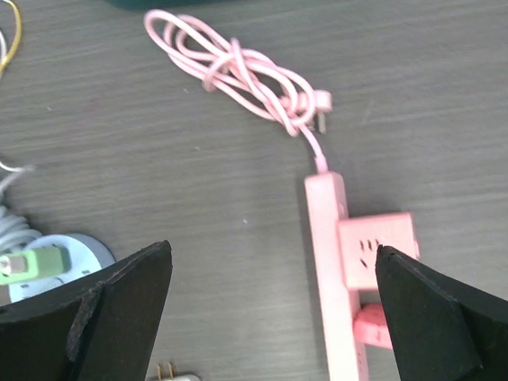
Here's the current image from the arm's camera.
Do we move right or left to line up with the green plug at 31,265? Left
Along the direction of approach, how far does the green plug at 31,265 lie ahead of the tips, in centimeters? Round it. About 7 centimeters
